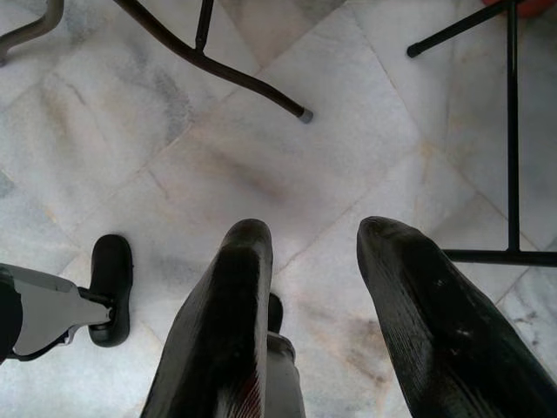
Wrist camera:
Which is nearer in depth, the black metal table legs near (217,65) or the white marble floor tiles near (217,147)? The black metal table legs
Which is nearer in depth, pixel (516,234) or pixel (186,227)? Pixel (516,234)
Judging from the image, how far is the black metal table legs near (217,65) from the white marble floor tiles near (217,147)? 163mm
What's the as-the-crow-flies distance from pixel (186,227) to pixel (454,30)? 604mm
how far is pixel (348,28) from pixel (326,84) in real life 133mm
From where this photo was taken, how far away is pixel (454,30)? 621mm
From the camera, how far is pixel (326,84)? 700mm
